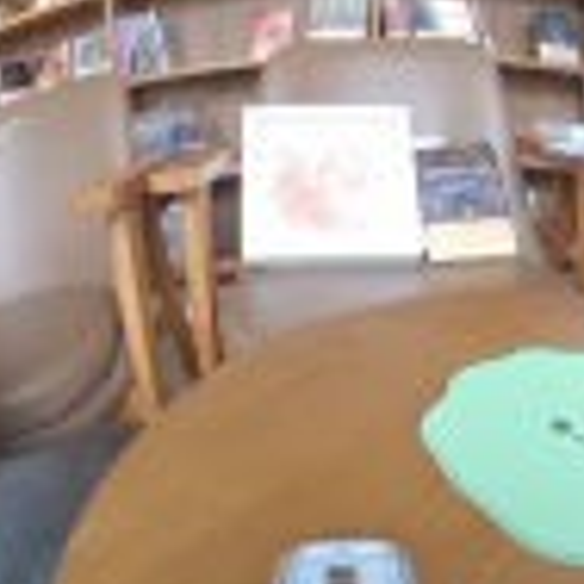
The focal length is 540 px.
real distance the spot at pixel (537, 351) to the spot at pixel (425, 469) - 16.6 cm
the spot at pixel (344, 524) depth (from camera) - 25.0 cm
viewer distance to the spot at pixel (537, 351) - 38.8 cm
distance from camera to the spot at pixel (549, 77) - 198.3 cm
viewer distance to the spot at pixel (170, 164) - 79.2 cm
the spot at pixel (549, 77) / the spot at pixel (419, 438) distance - 219.0 cm
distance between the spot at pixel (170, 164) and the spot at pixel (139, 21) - 125.7 cm
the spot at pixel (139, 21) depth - 169.4 cm
